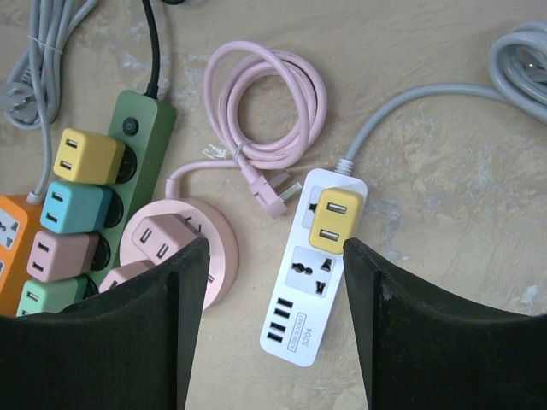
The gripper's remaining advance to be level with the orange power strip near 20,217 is 12.5 cm.
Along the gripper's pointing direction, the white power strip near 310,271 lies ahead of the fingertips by 4.9 cm.
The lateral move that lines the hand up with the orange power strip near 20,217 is 26.4 cm to the left.
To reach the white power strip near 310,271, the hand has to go right.
